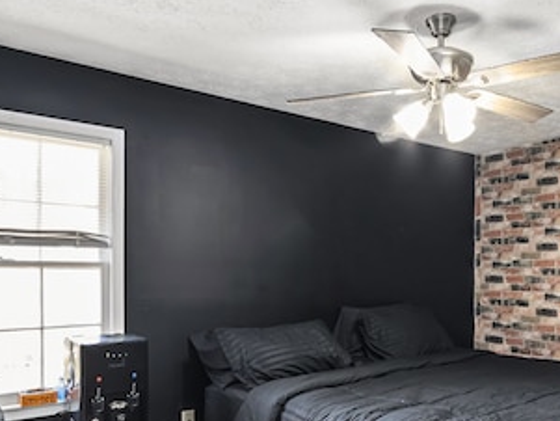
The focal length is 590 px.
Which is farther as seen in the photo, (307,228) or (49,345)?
(307,228)

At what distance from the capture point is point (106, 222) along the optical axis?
3.48 m

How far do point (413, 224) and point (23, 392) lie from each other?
9.81 ft

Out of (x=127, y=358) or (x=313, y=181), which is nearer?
(x=127, y=358)

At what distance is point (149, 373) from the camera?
11.4 ft

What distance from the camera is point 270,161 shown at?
161 inches

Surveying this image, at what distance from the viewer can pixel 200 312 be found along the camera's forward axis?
12.2ft

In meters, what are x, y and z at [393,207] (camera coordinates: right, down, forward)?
(0.91, -0.02, 4.68)

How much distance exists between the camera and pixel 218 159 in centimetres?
389

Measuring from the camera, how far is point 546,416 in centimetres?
236

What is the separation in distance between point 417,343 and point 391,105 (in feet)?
5.47

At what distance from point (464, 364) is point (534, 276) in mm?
1259

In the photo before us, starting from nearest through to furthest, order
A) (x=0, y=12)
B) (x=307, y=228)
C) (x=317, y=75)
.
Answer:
1. (x=0, y=12)
2. (x=317, y=75)
3. (x=307, y=228)

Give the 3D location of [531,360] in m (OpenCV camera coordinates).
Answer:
(1.78, 1.05, 3.91)

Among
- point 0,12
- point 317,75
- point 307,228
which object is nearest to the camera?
point 0,12

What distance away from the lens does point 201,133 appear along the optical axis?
3.85 m

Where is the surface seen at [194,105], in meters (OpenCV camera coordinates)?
(-0.49, -0.62, 3.84)

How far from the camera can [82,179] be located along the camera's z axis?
3477 mm

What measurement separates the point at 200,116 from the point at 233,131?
0.23 metres

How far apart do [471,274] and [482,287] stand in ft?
0.51

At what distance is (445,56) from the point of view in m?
2.48

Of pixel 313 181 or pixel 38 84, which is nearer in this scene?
pixel 38 84

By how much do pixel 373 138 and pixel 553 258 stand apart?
5.66ft
